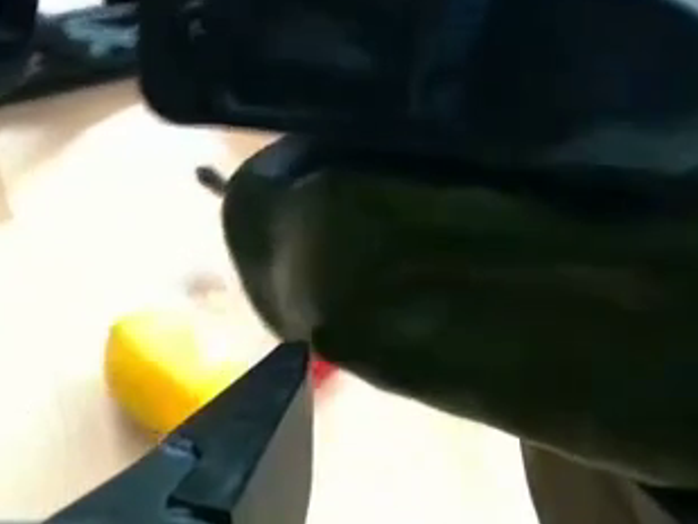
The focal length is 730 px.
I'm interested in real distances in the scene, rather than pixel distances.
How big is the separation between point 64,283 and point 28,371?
0.065 m

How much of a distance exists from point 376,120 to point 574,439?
41 mm

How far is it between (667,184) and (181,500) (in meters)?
0.052

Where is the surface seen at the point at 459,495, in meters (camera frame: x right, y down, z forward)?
(0.054, 0.114, 0.358)

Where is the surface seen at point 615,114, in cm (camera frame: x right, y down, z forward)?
(2.5, -1.4, 6.9)

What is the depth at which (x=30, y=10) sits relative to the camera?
11.5 cm

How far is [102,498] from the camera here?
63mm

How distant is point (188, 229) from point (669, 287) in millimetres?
433

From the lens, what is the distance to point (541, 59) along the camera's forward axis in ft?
0.237

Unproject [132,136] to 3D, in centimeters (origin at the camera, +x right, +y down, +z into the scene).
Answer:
(-16.2, -9.3, 54.3)

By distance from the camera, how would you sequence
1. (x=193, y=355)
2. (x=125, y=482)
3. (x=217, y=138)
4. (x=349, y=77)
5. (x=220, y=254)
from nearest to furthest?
1. (x=125, y=482)
2. (x=349, y=77)
3. (x=193, y=355)
4. (x=220, y=254)
5. (x=217, y=138)

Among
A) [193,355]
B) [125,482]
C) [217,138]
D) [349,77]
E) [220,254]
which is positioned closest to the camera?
[125,482]

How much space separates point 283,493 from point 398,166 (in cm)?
4.1

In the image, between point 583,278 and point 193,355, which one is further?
point 193,355

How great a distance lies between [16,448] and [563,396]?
0.344 m

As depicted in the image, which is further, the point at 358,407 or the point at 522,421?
the point at 358,407

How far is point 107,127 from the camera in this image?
0.547 meters

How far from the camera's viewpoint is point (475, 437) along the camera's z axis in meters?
0.384

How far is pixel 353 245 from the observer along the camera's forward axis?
8.1 cm

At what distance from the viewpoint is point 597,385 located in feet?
0.224

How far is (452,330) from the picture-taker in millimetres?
76

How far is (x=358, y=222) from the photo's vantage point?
81mm

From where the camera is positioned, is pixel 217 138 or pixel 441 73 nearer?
pixel 441 73
